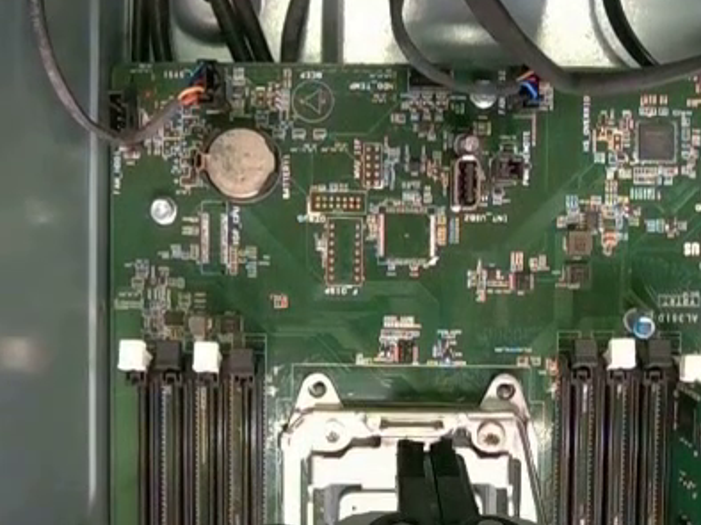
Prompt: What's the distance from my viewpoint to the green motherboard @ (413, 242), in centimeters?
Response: 21.3 centimeters

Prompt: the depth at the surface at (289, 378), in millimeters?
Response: 217 millimeters

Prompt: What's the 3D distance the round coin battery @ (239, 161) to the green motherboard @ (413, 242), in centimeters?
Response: 5.7 centimeters

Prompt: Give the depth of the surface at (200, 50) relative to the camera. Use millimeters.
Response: 229 millimeters

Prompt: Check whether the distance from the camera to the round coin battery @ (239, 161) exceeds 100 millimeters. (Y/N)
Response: Y

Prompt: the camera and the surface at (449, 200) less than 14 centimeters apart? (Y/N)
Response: N

